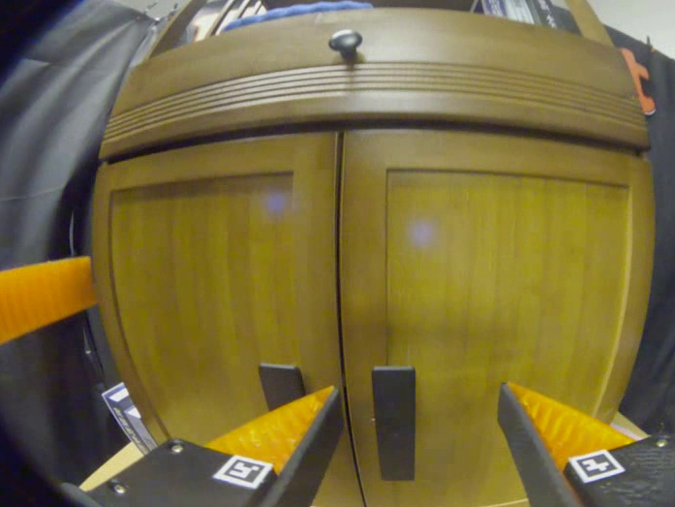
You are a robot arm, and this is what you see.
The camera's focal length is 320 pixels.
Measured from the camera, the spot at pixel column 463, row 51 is 0.18 m away.
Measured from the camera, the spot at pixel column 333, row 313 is 0.22 m away.
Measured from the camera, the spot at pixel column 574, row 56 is 0.16 m away.
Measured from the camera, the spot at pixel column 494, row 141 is 0.18 m away.
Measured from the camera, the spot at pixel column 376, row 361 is 0.21 m away.
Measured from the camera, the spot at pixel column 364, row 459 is 0.23 m away.
